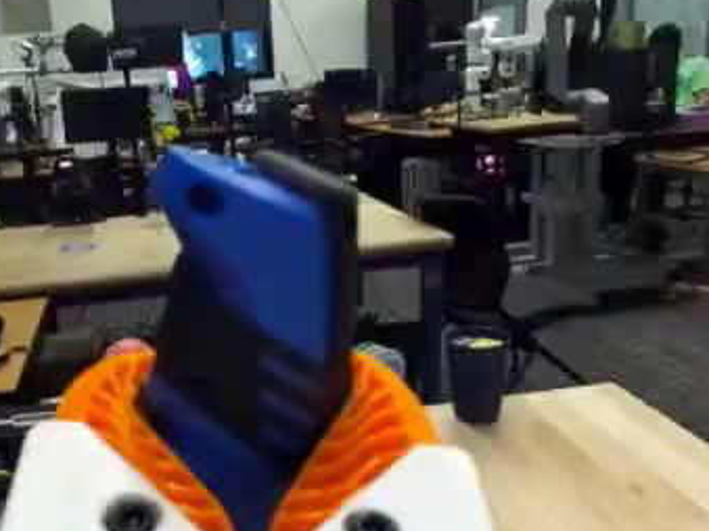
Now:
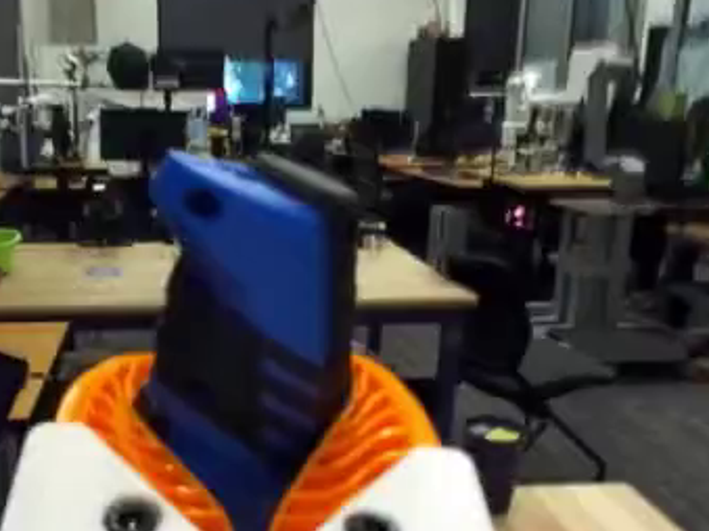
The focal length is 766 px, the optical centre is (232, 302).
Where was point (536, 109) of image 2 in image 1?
[497, 52]
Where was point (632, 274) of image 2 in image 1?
[605, 207]
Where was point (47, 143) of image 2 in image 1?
[9, 127]
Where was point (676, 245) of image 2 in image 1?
[646, 173]
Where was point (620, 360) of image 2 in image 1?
[600, 290]
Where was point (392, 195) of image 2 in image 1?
[361, 153]
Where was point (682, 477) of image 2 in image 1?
[670, 397]
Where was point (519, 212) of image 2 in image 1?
[490, 157]
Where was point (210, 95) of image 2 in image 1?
[170, 70]
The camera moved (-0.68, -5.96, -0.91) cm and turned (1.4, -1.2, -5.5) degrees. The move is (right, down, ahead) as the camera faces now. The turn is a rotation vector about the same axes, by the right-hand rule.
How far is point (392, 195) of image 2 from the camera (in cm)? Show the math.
Match in image 1: (361, 153)
Lens distortion: small
Corrected for the turn = (361, 153) rotated by (-1.4, 1.2, 5.5) degrees = (390, 186)
Shift in y = 186 − 195 = -9 px, too small to triangulate
Estimated depth ≈ 465.0 cm
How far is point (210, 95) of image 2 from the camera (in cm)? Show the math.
Match in image 1: (170, 70)
Lens distortion: small
Corrected for the turn = (170, 70) rotated by (-1.4, 1.2, 5.5) degrees = (208, 86)
Shift in y = 86 − 95 = -9 px, too small to triangulate
Estimated depth ≈ 515.5 cm
